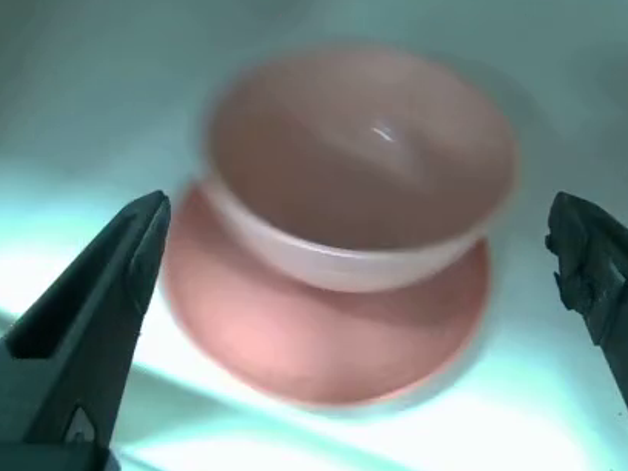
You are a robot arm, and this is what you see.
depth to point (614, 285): 95 mm
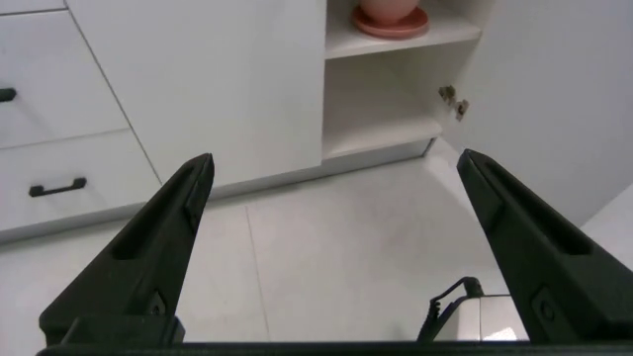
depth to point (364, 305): 713 mm
